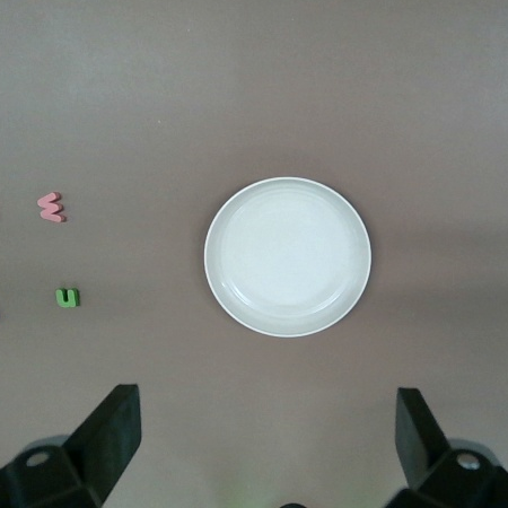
width check, the plate at (287, 243) vs 0.4m: is it wider
Answer: no
